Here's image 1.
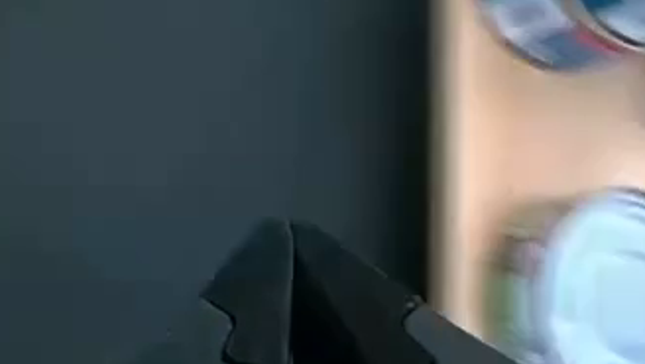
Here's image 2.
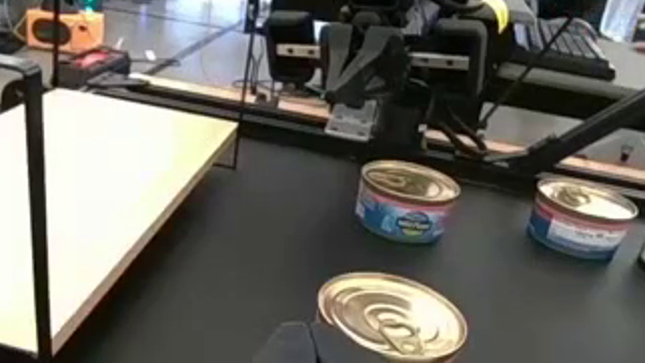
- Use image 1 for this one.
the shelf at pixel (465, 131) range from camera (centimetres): 26.0
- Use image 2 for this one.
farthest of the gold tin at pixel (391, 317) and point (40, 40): point (40, 40)
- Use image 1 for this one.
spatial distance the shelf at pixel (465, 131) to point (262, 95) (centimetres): 8.3
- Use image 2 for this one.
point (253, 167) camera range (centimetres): 67.4
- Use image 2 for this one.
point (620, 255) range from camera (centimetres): 63.4
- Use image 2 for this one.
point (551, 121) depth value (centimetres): 112.6
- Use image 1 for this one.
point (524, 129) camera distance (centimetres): 27.2
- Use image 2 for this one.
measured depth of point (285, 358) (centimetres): 8.7
